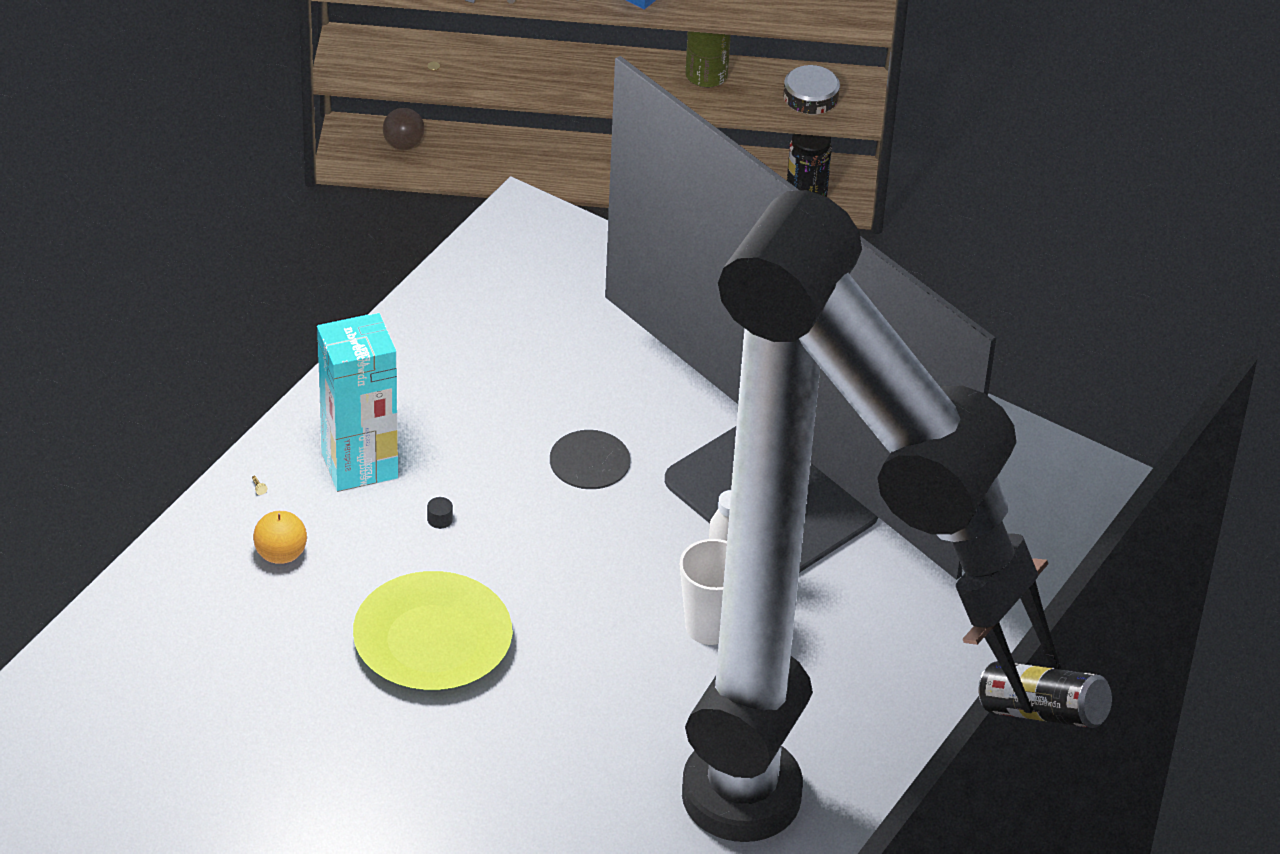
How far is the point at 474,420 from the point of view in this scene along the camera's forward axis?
4428mm

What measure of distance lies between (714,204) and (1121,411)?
1.511 meters

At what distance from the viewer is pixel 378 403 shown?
13.962 ft

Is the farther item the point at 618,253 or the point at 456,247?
the point at 456,247

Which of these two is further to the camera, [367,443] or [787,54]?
[787,54]

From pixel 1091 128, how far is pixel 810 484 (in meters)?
1.775

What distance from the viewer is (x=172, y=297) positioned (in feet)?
18.369

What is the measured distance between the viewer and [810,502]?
14.234ft

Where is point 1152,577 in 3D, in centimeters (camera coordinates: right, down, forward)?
(58.7, 17.2, 422.7)

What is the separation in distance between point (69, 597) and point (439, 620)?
1.121 metres

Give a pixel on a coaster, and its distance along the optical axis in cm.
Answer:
[589,459], 438.3 cm

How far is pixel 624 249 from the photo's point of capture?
4342mm

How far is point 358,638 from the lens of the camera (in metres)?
4.149

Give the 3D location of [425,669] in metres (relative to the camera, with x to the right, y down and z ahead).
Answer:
(-0.240, 0.272, 4.140)

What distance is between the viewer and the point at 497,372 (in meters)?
4.488

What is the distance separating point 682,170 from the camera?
4.167 metres

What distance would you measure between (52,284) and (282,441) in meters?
1.326

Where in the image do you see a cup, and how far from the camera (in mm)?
[703, 588], 4107 mm

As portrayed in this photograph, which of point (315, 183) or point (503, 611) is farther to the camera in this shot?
point (315, 183)
